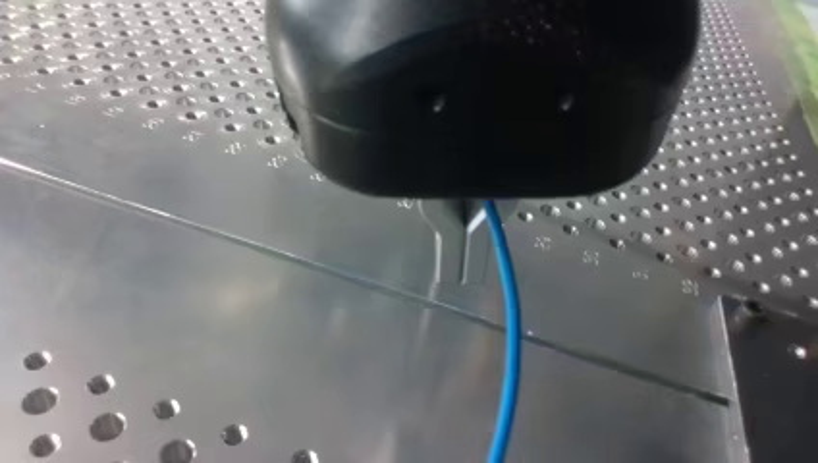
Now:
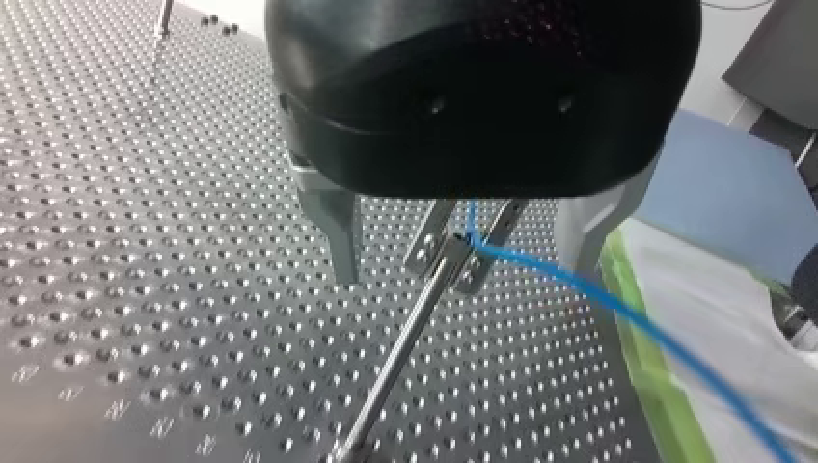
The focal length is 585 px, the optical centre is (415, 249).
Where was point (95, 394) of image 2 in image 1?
[214, 140]
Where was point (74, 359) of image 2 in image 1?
[195, 117]
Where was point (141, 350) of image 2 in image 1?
[256, 111]
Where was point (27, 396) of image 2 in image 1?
[154, 140]
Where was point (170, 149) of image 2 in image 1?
out of view
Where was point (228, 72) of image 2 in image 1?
out of view
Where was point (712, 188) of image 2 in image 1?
out of view
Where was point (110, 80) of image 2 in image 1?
out of view
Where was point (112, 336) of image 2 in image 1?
[229, 102]
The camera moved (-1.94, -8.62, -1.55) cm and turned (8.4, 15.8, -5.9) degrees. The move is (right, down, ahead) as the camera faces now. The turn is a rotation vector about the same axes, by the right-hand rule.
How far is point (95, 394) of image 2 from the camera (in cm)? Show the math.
In image 1: (214, 140)
Lens distortion: small
Without the rotation = (214, 140) rotated by (-8.4, -15.8, 5.9) degrees = (26, 187)
Disparity in y = 187 - 394 = -207 px
Pixels from centre = 187 - 249 = -62 px
Depth = (focal length * move down - pixels from centre * move ahead) / disparity = (585 * (-8.62) - (-62) * (-1.55)) / (-207) = (-5042.7 - 96.1) / (-207) = -5138.8 / (-207) = 24.8 cm
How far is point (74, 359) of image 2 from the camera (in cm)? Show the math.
In image 1: (195, 117)
Lens distortion: small
Without the rotation = (195, 117) rotated by (-8.4, -15.8, 5.9) degrees = (7, 158)
Disparity in y = 158 - 359 = -201 px
Pixels from centre = 158 - 249 = -91 px
Depth = (focal length * move down - pixels from centre * move ahead) / disparity = (585 * (-8.62) - (-91) * (-1.55)) / (-201) = (-5042.7 - 141.05) / (-201) = -5183.75 / (-201) = 25.8 cm
